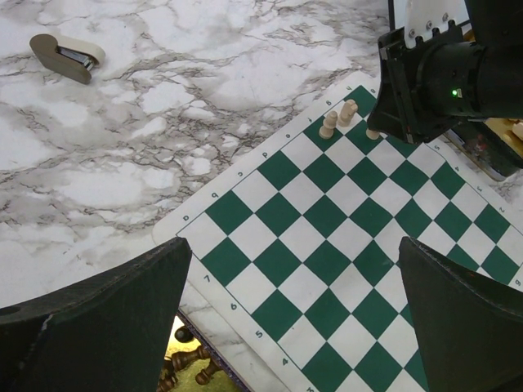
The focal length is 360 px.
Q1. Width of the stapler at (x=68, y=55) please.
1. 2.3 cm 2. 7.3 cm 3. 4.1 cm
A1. 3. 4.1 cm

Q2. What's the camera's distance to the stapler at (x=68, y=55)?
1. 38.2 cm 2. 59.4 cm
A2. 1. 38.2 cm

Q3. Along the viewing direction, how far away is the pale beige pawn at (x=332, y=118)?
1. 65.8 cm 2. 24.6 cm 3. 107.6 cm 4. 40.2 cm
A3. 4. 40.2 cm

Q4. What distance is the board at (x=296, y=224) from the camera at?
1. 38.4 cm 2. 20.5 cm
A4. 1. 38.4 cm

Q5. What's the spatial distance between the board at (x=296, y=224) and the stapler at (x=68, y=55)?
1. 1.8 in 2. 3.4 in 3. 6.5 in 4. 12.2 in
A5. 4. 12.2 in

